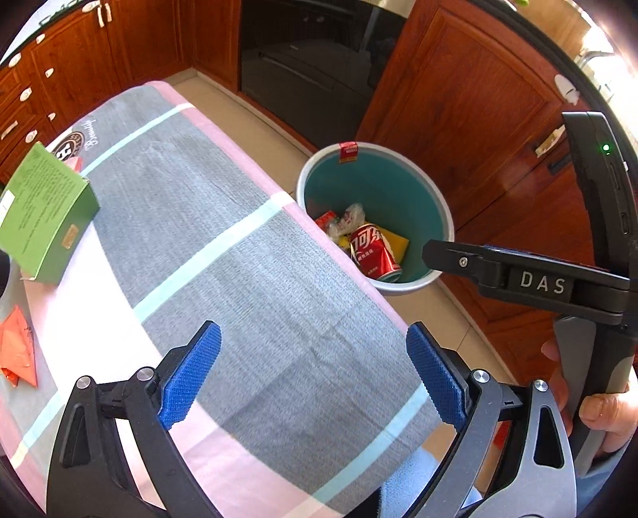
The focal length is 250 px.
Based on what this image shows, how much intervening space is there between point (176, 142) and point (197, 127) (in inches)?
1.24

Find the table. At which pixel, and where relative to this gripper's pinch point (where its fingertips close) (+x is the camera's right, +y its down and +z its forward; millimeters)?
(247, 279), offset (-49, -20, 54)

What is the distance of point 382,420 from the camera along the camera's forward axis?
161 millimetres

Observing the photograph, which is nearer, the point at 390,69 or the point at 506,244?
the point at 390,69

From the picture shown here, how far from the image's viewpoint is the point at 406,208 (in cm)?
40.7

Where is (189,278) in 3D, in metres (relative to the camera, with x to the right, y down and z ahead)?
(-0.097, 0.015, 0.177)

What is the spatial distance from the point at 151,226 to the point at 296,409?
0.195 m

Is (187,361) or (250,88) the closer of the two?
(187,361)

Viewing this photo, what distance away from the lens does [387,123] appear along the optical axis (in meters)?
0.505

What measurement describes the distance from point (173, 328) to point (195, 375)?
99mm

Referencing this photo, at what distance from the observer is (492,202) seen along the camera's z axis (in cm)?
42.1

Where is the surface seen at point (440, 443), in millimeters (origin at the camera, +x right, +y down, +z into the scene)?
(443, 637, 581)

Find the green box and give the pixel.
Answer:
(43, 215)

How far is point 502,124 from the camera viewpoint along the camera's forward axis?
30.0 centimetres

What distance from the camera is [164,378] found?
0.066 metres

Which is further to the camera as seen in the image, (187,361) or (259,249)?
(259,249)

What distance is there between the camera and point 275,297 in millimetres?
184

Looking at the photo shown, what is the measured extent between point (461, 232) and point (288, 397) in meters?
0.575

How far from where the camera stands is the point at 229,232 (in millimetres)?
198
